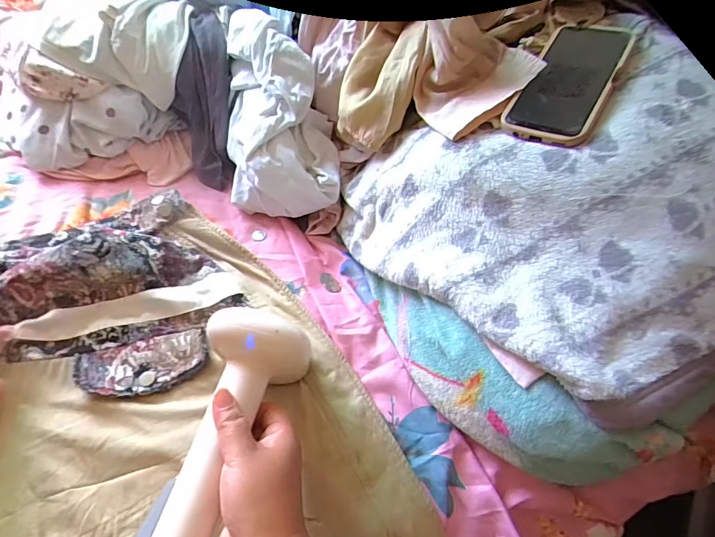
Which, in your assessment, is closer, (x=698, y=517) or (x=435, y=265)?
(x=435, y=265)

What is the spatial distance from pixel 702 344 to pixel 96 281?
1.972ft

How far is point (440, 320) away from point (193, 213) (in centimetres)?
36.1

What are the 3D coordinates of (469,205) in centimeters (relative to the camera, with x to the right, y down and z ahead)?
(11.4, -6.4, 43.1)

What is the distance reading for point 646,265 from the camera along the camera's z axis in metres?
0.36

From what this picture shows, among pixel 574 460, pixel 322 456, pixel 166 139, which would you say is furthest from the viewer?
pixel 166 139

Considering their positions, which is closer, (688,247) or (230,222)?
(688,247)

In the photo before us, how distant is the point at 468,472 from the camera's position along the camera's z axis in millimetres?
422

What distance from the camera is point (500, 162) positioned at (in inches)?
16.70

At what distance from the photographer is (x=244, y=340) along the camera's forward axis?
356 millimetres

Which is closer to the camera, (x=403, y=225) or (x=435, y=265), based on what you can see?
(x=435, y=265)

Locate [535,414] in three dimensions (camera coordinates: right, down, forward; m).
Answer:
(0.147, 0.120, 0.350)

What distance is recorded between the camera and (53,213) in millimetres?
585

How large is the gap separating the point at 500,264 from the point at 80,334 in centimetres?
45.5

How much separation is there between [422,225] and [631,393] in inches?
9.47

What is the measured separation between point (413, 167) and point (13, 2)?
1.10 m

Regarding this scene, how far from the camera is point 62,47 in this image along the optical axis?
0.60 meters

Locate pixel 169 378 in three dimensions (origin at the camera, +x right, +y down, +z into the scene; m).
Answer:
(-0.197, 0.116, 0.446)

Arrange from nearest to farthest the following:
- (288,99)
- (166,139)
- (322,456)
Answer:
1. (322,456)
2. (288,99)
3. (166,139)

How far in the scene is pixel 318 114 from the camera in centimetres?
61.4

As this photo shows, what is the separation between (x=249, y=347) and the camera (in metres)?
0.36

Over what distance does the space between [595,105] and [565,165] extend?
0.08 m

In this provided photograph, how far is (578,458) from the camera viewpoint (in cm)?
35.2
